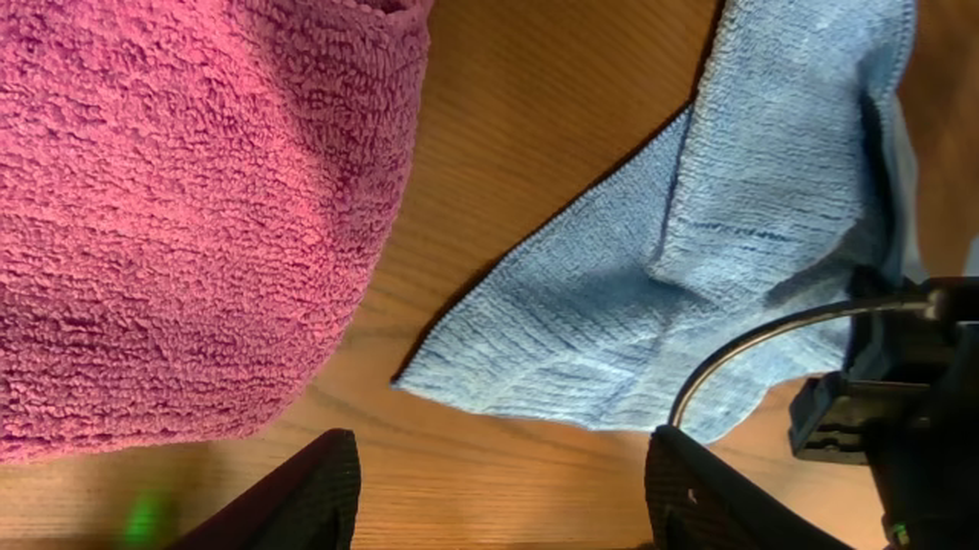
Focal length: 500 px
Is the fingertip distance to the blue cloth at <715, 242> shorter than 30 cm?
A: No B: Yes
B: Yes
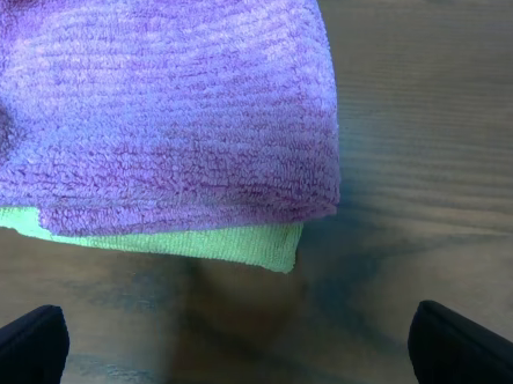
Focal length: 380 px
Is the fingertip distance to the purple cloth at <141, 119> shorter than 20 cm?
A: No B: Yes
B: Yes
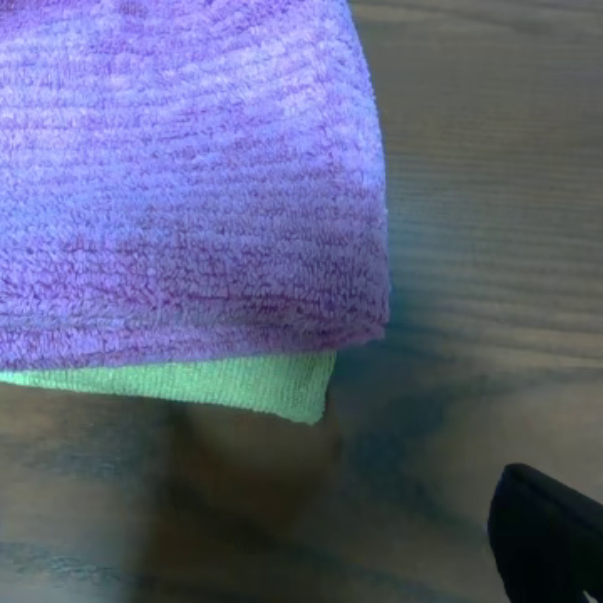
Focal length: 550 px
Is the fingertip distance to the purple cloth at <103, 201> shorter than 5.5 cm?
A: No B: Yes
A: No
